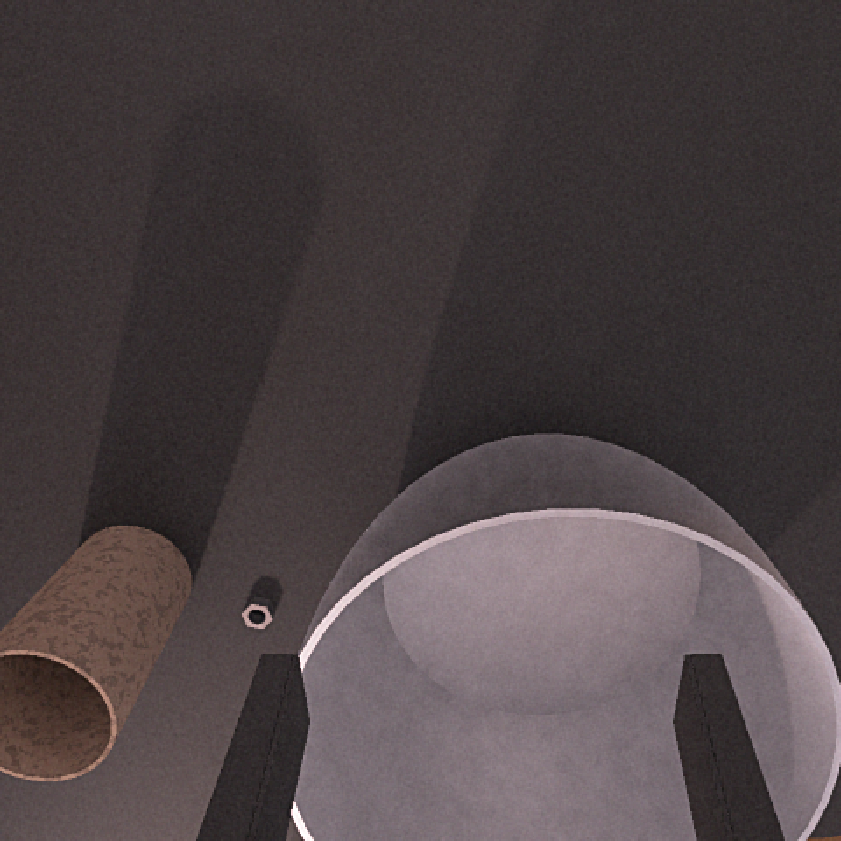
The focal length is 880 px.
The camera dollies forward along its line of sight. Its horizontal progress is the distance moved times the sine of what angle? 22 degrees
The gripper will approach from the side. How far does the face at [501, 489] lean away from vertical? 3 degrees
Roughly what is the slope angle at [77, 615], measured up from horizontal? 88 degrees
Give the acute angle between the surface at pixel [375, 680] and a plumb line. 17 degrees
